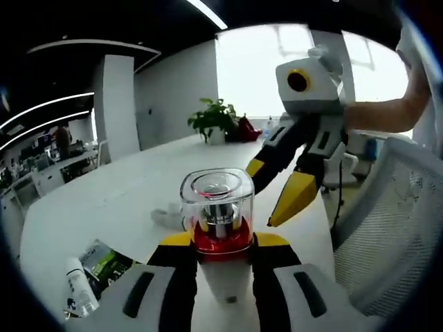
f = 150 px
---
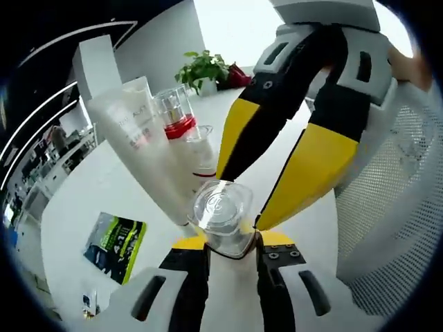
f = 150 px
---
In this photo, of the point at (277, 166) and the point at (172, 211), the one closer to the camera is the point at (172, 211).
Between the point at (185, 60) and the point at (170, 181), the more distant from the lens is the point at (185, 60).
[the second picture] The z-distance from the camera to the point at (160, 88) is 250cm.
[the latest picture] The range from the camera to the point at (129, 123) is 9cm.
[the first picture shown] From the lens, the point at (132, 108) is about 240cm away.
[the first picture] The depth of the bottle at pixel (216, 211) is 7cm.
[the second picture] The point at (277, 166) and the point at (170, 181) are 19cm apart.
